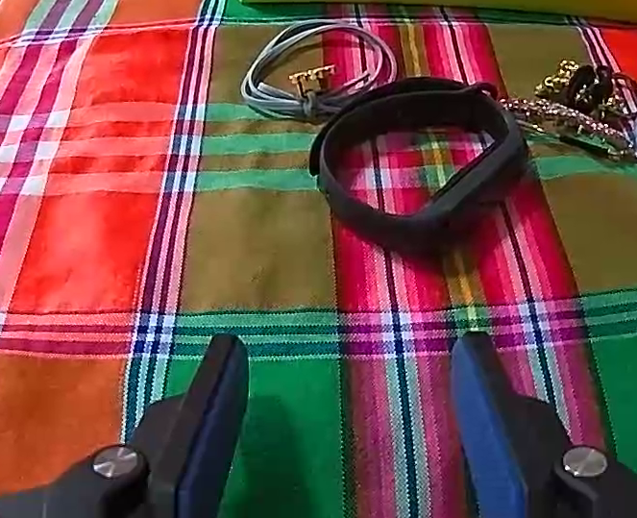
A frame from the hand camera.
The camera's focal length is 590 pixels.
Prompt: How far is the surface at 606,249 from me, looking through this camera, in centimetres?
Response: about 15.9 centimetres

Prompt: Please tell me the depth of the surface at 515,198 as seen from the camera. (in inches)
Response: about 6.8 inches

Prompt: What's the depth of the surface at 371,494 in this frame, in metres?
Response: about 0.123 metres

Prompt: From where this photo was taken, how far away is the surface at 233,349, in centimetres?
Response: about 11.7 centimetres

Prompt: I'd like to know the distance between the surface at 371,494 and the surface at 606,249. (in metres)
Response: about 0.098 metres

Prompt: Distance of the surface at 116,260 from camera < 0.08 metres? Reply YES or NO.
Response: NO

